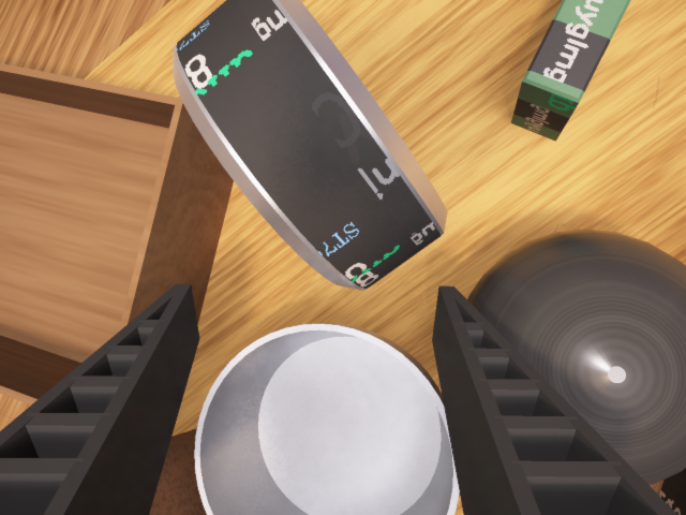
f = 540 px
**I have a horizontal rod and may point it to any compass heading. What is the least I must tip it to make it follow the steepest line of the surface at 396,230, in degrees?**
63°.

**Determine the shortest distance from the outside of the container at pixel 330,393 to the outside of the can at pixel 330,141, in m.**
0.012 meters.

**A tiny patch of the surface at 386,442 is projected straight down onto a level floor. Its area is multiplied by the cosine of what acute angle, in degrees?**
0°.

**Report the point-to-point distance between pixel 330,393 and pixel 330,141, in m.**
0.106 meters.

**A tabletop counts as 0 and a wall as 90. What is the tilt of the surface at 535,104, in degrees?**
90°.

